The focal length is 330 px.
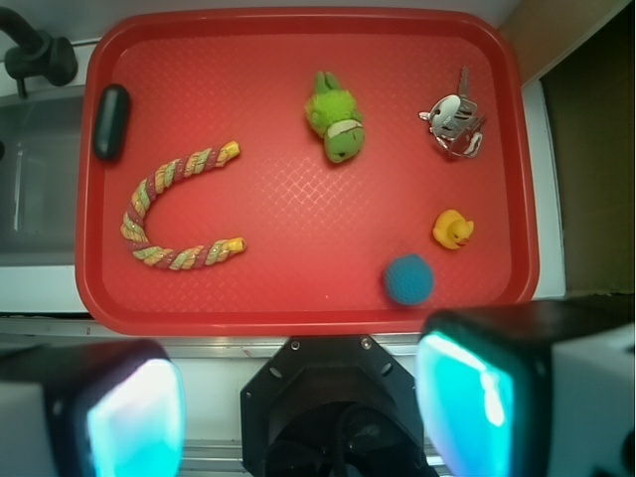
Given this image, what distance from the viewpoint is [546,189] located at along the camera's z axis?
0.314 meters

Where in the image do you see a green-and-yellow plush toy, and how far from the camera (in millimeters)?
[336,118], 273 millimeters

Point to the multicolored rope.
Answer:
(133, 223)

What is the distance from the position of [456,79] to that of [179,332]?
348mm

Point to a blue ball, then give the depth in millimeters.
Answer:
(409, 280), 270 millimeters

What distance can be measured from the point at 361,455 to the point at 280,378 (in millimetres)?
88

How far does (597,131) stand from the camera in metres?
0.266

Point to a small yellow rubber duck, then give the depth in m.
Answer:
[453, 230], 0.280 m

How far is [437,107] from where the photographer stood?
301mm

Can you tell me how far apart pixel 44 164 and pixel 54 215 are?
53 millimetres

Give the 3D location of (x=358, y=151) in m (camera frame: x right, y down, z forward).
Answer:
(0.052, -0.084, 0.301)

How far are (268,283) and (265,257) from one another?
0.023 meters

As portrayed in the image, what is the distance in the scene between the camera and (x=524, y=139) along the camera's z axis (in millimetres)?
298

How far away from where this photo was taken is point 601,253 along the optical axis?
273 millimetres

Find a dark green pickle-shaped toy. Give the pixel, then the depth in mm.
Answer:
(112,120), 283 mm

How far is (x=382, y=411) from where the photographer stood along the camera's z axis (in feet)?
0.685

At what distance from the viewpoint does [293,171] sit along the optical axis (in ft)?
0.981

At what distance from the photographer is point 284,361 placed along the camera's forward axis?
271mm

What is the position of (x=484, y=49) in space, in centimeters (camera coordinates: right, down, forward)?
(18.3, -19.5, 31.1)
